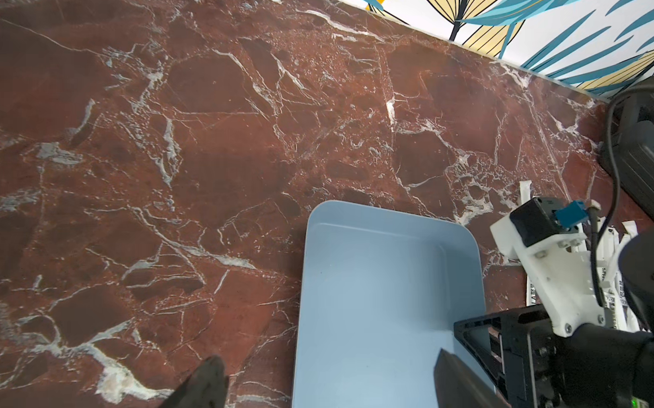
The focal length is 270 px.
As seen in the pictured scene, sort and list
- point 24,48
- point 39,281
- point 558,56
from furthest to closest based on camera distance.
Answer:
point 558,56
point 24,48
point 39,281

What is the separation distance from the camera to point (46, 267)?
203 millimetres

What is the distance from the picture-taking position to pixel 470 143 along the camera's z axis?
15.13 inches

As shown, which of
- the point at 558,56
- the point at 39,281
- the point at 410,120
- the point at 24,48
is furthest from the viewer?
the point at 558,56

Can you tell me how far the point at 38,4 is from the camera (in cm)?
26.7

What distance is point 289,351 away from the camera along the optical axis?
22.9cm

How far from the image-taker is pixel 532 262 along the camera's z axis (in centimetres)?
21.0

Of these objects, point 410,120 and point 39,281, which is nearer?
point 39,281

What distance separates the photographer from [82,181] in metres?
0.23

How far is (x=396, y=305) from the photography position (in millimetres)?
268

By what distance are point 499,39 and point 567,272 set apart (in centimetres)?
43.8

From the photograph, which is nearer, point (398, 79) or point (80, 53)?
point (80, 53)

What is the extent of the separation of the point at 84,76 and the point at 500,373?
45.0cm

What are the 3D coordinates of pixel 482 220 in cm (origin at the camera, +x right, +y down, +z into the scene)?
(20.1, 2.0, 34.4)

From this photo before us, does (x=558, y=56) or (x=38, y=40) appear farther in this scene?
(x=558, y=56)

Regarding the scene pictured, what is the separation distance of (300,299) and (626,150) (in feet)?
1.87

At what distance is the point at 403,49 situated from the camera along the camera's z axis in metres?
0.41

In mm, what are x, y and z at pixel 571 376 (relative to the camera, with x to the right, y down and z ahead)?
(174, 115, 184)

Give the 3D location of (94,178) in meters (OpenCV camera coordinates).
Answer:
(-0.197, -0.020, 0.232)

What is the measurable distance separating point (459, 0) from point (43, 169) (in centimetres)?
55.3

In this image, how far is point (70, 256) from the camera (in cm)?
20.9

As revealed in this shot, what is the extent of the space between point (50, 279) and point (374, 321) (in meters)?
0.26

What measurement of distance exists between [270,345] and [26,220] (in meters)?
0.21
